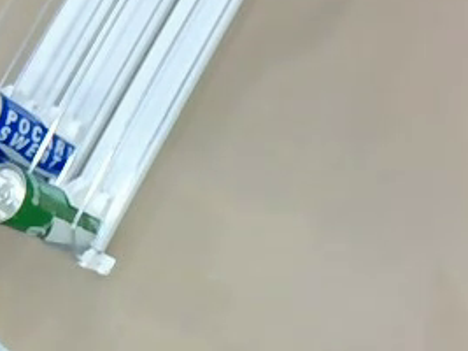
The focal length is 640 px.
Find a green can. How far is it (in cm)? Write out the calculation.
Pixel: (21, 200)
Edge pixels: (26, 233), (50, 184)
Apparent size = √((50 - 26)² + (233 - 184)²) = 55 px
True size ≈ 4.7 cm
Distance from the camera = focal length · true size / apparent size = 640 · 4.7 / 55 = 54.7 cm
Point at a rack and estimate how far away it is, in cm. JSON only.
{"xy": [107, 64], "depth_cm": 68.0}
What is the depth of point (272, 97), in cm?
59.5
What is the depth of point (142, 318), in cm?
60.9
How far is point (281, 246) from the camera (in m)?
0.566
